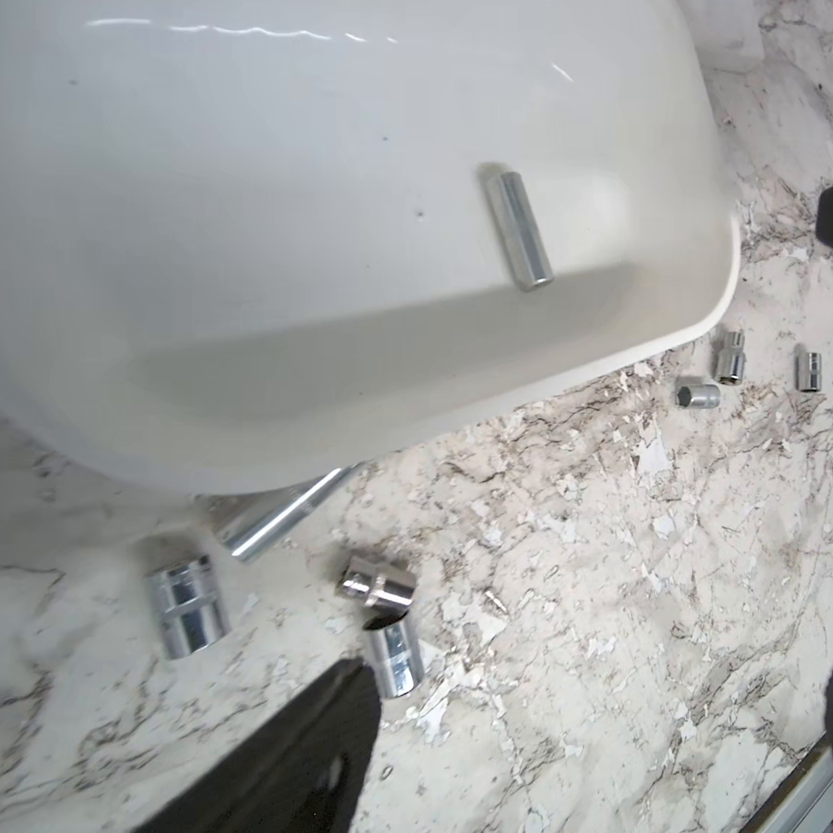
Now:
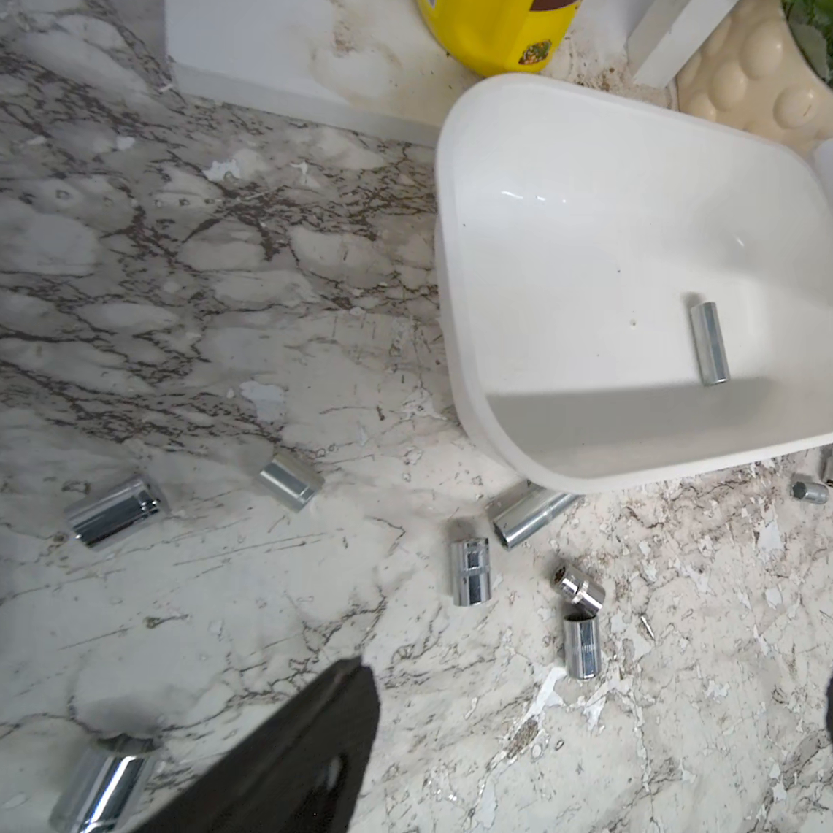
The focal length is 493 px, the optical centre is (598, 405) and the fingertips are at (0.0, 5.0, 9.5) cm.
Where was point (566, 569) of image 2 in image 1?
[351, 566]
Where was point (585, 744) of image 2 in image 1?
[425, 759]
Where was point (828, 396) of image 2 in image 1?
[701, 275]
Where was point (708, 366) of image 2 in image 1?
[520, 262]
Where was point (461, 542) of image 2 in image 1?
[159, 573]
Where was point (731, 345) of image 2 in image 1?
[558, 229]
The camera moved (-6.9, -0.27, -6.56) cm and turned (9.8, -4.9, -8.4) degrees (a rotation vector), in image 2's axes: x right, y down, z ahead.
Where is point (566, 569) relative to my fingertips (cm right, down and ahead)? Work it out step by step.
Match in image 1: (351, 566)
Lens distortion: small
Without the rotation = (351, 566) rotated by (-9.8, 4.9, 8.4) degrees = (360, 619)
Parallax in x = 360 − 566 = -206 px
Pixels from centre = 360 − 598 = -238 px
Depth = (focal length × move right − pixels from centre × move ahead) / parallax = (493 × (-6.9) − (-238) × (-6.56)) / (-206) = (-3401.7 − 1561.28) / (-206) = -4962.98 / (-206) = 24.1 cm
Right of the camera ≈ -1.6 cm
Down from the camera ≈ 7.5 cm
From the fingertips = (right, down, depth) − fingertips = (-1.6, 7.5, 24.1) − (0.0, 5.0, 9.5) = (-1.6, 2.5, 14.6) cm
Between the fingers? no
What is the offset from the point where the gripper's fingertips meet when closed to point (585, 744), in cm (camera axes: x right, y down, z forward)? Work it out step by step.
Match in image 1: (425, 759)
Lens distortion: small
Without the rotation = (425, 759) rotated by (-9.8, 4.9, 8.4) degrees = (388, 859)
Parallax in x = 388 − 585 = -197 px
Pixels from centre = 388 − 598 = -210 px
Depth = (focal length × move right − pixels from centre × move ahead) / parallax = (493 × (-6.9) − (-210) × (-6.56)) / (-197) = (-3401.7 − 1377.6) / (-197) = -4779.3 / (-197) = 24.3 cm
Right of the camera ≈ -0.7 cm
Down from the camera ≈ 15.7 cm
From the fingertips = (right, down, depth) − fingertips = (-0.7, 15.7, 24.3) − (0.0, 5.0, 9.5) = (-0.7, 10.7, 14.8) cm
Between the fingers? no
